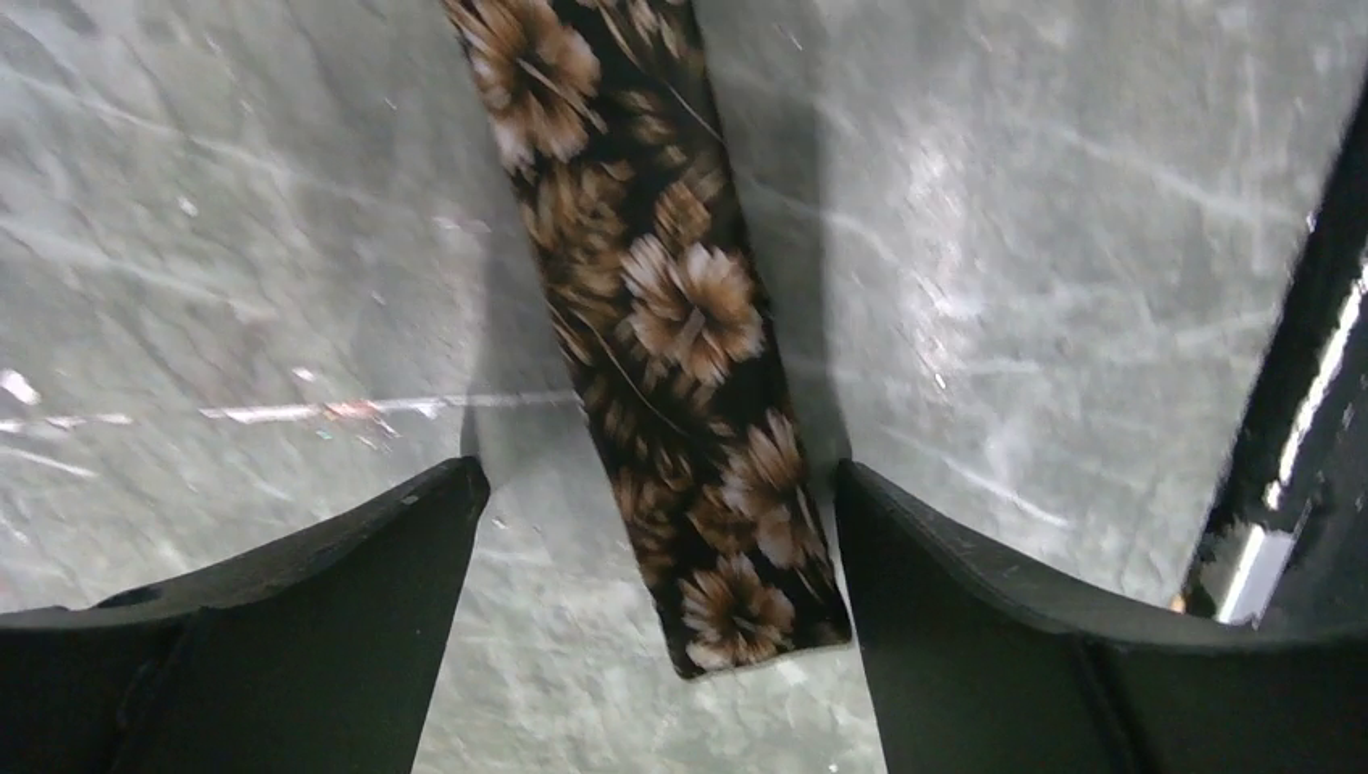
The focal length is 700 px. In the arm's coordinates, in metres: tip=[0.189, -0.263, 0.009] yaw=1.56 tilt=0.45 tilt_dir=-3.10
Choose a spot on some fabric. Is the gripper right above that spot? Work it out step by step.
Fabric: at (586, 65)
Where the gripper would land: (653, 473)
Error right in the picture ~ -0.010 m
Error up in the picture ~ 0.079 m
Picture right, in the arm's axes = (cos(yaw), sin(yaw)) = (cos(1.56), sin(1.56)) = (0.011, 1.000)
Picture up, in the arm's axes = (-sin(yaw), cos(yaw)) = (-1.000, 0.011)
Move = error right * picture right + error up * picture up = -0.010 * (0.011, 1.000) + 0.079 * (-1.000, 0.011) = (-0.079, -0.009) m
Target = tip + move = (0.189, -0.263) + (-0.079, -0.009) = (0.110, -0.272) m
Length of the move = sqrt((-0.079)**2 + (-0.009)**2) = 0.080 m
Lined up (within 0.02 m)? 0.080 >= 0.02, so no
